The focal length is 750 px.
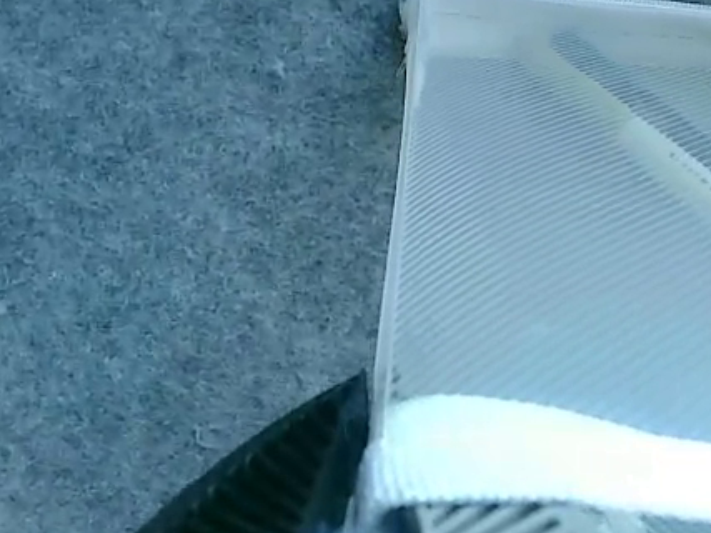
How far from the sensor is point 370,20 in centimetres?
26.2

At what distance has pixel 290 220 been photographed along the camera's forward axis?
0.865 ft

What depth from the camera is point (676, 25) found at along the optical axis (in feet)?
0.80

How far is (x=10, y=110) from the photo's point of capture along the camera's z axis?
0.890ft

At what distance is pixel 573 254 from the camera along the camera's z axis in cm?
20.5

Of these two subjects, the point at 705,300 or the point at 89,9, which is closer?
the point at 705,300

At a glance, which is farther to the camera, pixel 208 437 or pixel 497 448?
pixel 208 437

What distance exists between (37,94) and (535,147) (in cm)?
17.2

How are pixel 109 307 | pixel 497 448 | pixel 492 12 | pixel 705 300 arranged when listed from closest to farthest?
pixel 497 448, pixel 705 300, pixel 492 12, pixel 109 307

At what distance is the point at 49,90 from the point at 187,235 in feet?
0.23

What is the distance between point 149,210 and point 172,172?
1.6 cm

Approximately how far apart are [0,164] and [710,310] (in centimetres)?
23.6

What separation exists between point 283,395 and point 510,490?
6.67 inches

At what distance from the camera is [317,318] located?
0.26 metres

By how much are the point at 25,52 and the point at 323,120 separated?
0.349ft

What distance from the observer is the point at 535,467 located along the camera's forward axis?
10.4 centimetres

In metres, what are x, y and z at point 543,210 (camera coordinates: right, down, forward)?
(0.054, -0.016, 0.213)

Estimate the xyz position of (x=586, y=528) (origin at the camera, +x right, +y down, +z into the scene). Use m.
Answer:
(0.028, 0.032, 0.090)

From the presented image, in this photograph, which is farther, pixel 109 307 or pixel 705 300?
pixel 109 307

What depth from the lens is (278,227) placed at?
0.866 feet

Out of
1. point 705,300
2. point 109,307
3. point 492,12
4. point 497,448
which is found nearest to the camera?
point 497,448

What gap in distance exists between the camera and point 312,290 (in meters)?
0.26

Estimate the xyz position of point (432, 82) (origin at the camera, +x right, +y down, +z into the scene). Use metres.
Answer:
(0.025, -0.059, 0.241)
